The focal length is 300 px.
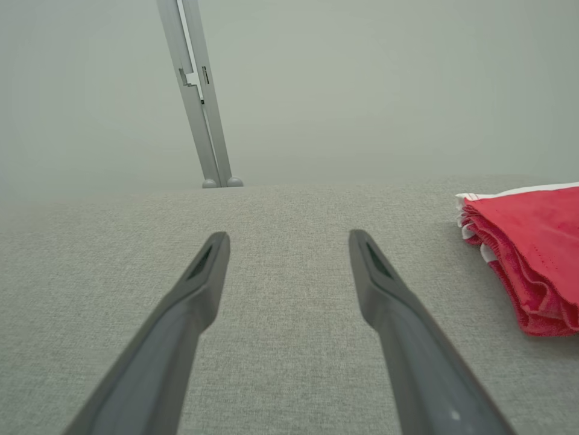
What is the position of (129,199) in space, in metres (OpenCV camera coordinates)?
(-0.233, -0.026, 0.422)

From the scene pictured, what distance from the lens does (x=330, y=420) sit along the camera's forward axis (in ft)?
0.544

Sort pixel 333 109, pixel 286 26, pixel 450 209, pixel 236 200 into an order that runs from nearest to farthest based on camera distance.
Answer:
pixel 450 209
pixel 236 200
pixel 286 26
pixel 333 109

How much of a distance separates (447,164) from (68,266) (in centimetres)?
77.3

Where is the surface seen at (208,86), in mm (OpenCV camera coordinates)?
(-179, -287, 644)

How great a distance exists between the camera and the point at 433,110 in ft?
2.182

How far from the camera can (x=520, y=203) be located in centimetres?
24.8

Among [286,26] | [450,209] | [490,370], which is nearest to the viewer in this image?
[490,370]

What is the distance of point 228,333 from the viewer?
213mm

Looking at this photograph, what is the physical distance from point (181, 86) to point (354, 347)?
64.8cm

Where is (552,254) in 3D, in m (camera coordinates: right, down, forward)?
(0.173, 0.025, 0.198)

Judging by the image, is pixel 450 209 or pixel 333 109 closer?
pixel 450 209

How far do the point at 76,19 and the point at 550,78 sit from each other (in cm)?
99.9

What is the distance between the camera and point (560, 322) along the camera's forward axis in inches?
7.10

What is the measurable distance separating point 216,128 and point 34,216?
408mm

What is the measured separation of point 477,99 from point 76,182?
39.83 inches

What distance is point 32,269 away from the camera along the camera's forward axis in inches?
11.49

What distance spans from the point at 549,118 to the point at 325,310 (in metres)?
0.767

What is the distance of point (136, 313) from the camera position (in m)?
0.234

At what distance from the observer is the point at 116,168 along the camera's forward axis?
2.480 ft

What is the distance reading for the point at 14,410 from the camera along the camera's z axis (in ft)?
0.579

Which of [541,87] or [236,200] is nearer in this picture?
[236,200]

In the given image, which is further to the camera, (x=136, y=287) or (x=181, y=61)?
(x=181, y=61)
